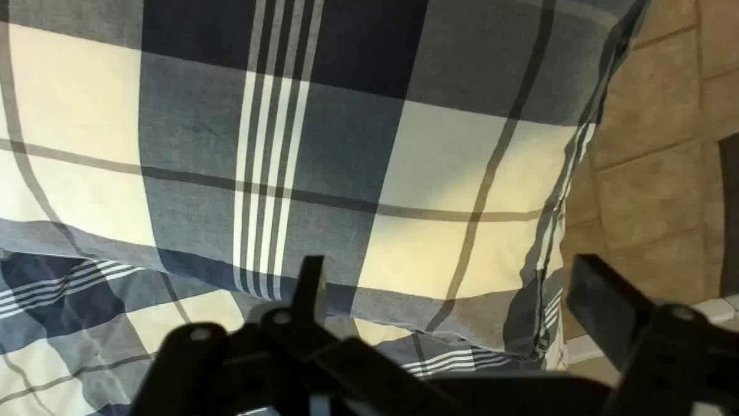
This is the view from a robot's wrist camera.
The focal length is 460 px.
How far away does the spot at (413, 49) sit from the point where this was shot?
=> 27.7 centimetres
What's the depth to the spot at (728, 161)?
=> 106.6 centimetres
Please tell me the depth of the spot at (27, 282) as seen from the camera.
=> 55.9 centimetres
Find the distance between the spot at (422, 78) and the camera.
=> 28.6 centimetres
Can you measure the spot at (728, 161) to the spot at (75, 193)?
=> 127.9 centimetres
